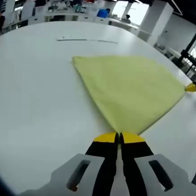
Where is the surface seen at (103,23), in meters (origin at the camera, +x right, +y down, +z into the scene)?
(0.017, -1.809, 1.796)

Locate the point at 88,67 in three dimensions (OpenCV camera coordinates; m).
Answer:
(-0.023, -0.069, 0.211)

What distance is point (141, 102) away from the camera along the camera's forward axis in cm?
17.5

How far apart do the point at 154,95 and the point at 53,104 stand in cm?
21.3

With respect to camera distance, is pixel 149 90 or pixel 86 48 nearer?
pixel 149 90

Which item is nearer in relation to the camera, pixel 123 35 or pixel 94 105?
pixel 94 105

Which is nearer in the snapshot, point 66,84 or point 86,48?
point 66,84

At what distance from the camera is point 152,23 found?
2446 mm

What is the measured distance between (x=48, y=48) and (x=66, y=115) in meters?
0.246

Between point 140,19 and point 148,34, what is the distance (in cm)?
175.3

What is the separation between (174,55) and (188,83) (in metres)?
1.683

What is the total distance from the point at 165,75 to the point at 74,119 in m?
0.337

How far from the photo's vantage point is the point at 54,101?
146mm

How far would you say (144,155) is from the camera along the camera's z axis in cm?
6.2

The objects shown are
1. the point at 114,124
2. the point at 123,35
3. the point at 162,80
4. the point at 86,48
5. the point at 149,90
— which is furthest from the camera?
the point at 123,35

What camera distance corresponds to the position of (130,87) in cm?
19.5

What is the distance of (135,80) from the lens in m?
0.216

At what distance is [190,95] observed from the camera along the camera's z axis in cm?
25.9

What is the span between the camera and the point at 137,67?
0.851 feet

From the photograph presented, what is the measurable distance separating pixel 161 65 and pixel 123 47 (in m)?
0.195

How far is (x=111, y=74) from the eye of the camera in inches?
8.27

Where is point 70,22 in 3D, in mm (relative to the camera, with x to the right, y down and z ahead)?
(-293, -648, 613)

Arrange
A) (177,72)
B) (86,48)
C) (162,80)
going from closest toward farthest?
(162,80) → (86,48) → (177,72)
